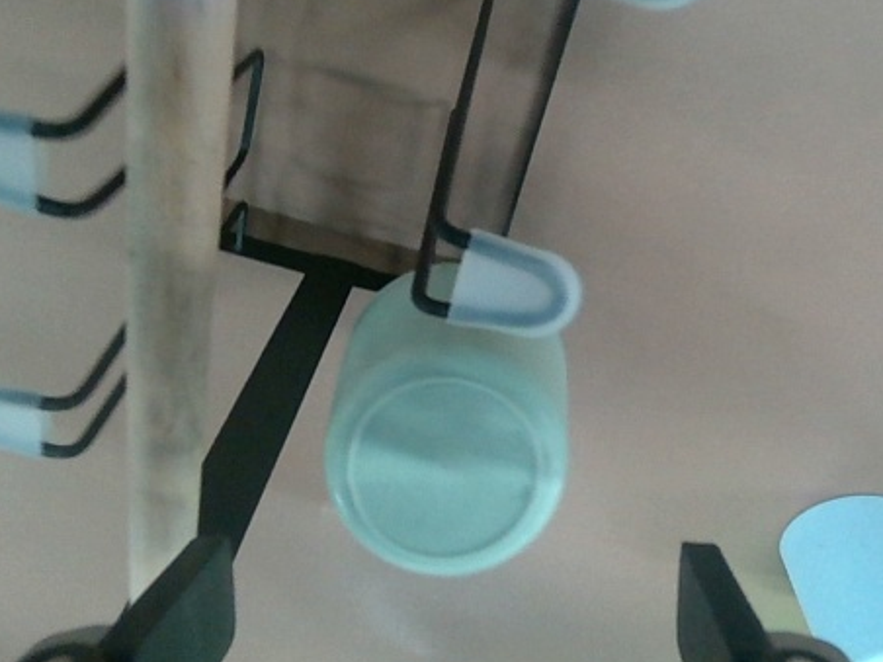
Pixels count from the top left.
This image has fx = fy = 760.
In this wrist-cam shot, should you move up or down to point straight at the blue cup at (446, 432)?
A) down B) up
=> B) up
How far must the end effector move forward until its tips are level with the blue cup at (446, 432)?
A) 9.2 cm B) 34.8 cm C) 17.9 cm D) 4.7 cm
=> D) 4.7 cm
how far left or right do the fingers have to go to be in line with the blue cup at (446, 432)
=> 0.8 cm left
